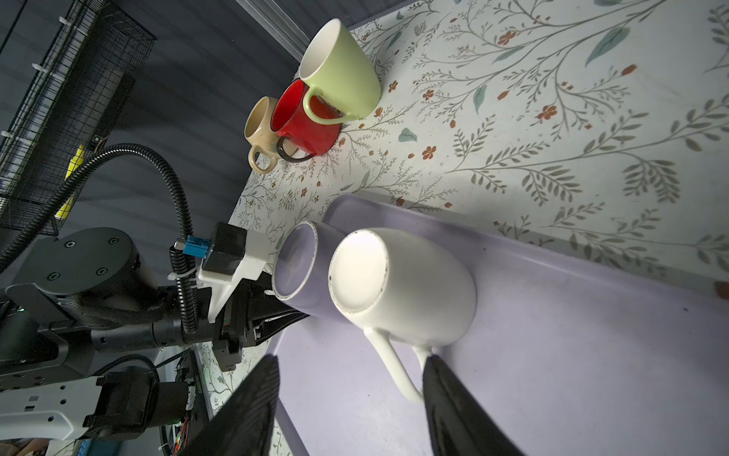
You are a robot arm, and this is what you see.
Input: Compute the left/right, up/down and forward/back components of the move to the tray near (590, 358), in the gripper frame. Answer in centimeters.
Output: 14 to the right, 5 down, 4 forward
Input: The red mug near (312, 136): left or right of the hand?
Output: left
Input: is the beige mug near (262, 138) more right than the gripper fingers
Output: nope
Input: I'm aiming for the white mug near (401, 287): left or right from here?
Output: right
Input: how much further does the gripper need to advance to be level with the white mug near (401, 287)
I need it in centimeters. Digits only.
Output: 6
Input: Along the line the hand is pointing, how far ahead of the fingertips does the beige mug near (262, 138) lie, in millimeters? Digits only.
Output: 419
